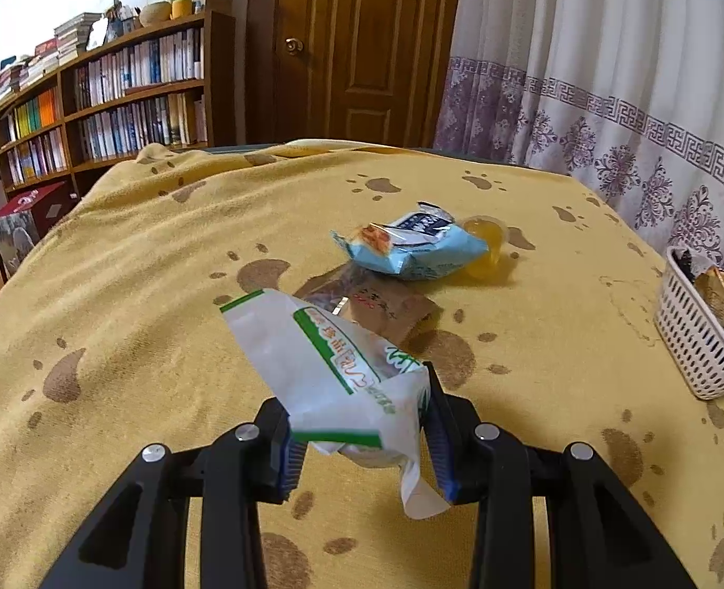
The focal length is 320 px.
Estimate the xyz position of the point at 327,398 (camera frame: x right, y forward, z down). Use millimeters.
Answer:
(-9, 80, 27)

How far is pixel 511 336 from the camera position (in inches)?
8.25

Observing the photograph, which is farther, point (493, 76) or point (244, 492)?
point (493, 76)

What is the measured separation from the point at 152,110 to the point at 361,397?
1.417 m

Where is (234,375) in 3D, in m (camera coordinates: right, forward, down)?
(-0.073, 0.170, 0.046)

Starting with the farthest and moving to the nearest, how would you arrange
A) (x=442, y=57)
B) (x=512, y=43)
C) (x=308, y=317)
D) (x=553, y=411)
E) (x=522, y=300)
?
(x=442, y=57)
(x=512, y=43)
(x=522, y=300)
(x=553, y=411)
(x=308, y=317)

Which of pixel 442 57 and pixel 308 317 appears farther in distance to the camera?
pixel 442 57

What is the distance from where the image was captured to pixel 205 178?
12.81 inches

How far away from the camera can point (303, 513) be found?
120mm

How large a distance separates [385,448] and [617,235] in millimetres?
478

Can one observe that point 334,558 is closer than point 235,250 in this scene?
Yes

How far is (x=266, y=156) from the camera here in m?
0.377

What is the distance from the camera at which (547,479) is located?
6.1 cm

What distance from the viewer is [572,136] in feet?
1.916

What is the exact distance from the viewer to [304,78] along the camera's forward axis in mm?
1066

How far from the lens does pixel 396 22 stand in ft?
3.003

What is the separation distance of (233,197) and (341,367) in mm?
280

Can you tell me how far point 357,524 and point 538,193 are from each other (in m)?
0.474

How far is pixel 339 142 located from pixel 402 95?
0.926 metres

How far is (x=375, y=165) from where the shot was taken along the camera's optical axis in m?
0.413

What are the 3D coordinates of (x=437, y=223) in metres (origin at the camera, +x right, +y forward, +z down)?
(0.056, 0.230, -0.052)

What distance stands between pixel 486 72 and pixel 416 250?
0.902 meters

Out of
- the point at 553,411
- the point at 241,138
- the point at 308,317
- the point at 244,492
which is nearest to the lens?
the point at 244,492
